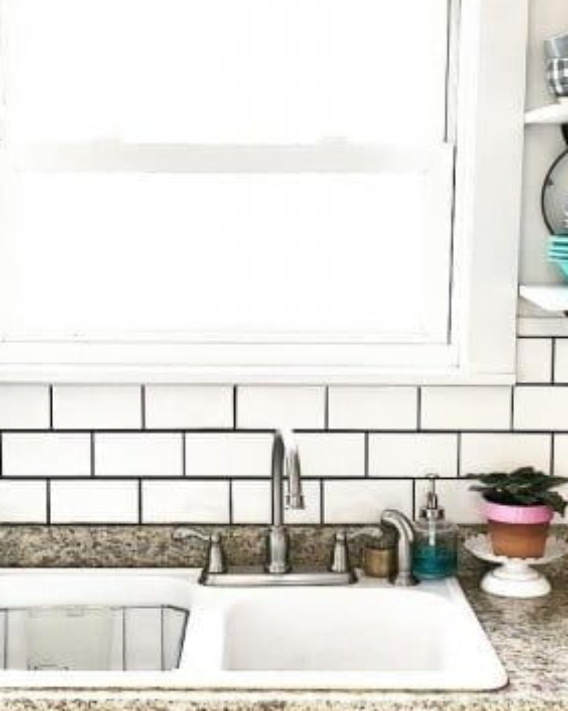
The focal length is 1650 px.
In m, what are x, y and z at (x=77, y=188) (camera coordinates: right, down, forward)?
(-0.36, -0.29, 2.86)

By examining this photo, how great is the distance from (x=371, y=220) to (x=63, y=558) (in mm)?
790

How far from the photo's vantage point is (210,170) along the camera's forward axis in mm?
2831

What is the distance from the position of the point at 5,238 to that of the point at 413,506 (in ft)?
2.76

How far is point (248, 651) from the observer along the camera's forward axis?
2664mm

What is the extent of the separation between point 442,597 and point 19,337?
86 centimetres

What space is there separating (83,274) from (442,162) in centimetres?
65

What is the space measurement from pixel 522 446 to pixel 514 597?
301 millimetres

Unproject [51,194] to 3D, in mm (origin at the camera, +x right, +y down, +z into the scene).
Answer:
(-401, -277, 2863)

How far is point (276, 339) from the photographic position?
2.88m

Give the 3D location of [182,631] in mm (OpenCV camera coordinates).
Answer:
(-168, 456, 2710)

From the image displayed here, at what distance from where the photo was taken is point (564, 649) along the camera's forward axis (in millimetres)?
2393

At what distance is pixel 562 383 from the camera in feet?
9.33

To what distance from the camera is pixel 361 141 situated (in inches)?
112

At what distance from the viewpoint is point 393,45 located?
2.85 m

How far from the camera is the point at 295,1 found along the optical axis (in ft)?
9.30

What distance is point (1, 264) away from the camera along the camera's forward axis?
2863 millimetres

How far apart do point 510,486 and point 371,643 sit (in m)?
0.34
